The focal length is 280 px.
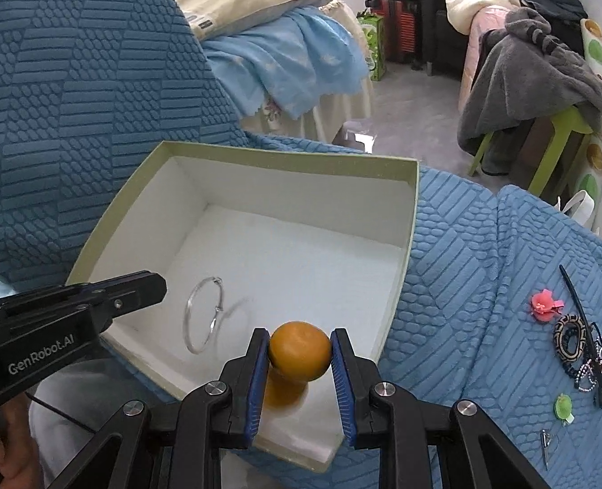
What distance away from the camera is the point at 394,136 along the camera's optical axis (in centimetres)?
96.2

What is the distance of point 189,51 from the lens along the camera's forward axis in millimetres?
254

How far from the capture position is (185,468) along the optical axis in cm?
4.3

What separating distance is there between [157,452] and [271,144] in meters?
0.364

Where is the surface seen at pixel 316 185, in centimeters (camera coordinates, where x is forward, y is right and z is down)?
(21.1, 1.2, -4.6)

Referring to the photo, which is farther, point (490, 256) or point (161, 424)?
point (490, 256)

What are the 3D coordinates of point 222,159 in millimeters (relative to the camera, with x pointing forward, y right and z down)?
(226, -68, -75)

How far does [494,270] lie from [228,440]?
257mm

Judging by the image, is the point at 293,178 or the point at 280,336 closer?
the point at 280,336

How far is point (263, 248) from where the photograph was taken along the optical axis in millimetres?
277

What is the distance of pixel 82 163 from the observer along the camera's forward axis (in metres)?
0.191

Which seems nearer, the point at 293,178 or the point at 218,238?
the point at 293,178

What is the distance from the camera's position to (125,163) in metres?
0.233

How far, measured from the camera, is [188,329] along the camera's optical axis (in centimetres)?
24.6

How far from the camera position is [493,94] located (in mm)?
523

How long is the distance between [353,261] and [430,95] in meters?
1.270

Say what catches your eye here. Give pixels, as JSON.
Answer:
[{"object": "dark hair stick", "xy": [592, 354]}, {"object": "pink flower clip", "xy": [543, 305]}, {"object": "small silver pin", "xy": [545, 446]}, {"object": "silver bangle", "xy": [203, 316]}, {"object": "green clip", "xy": [563, 406]}]

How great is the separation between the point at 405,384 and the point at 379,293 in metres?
0.082
